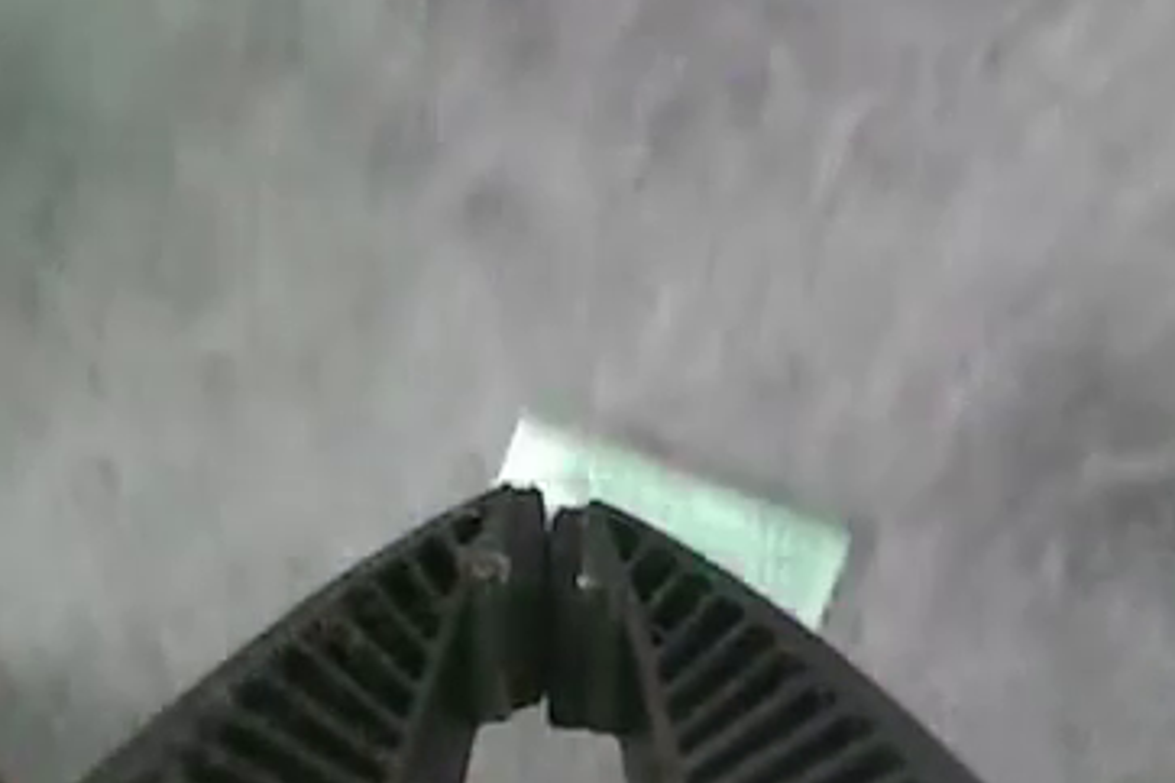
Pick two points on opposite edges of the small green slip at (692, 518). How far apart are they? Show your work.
Real size: about 6.2 cm
Opposite edges: (513, 439), (836, 581)
Apparent size = sqrt((836 - 513)^2 + (581 - 439)^2) = 353 px
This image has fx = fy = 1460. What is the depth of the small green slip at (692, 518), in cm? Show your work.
Depth = focal length * real size / apparent size = 1460 * 6.2 / 353 = 25.6 cm
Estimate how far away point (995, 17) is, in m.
0.247
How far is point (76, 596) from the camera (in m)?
0.245
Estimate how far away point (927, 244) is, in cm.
25.0
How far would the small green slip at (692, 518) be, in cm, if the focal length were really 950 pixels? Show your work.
Depth = focal length * real size / apparent size = 950 * 6.2 / 353 = 16.7 cm
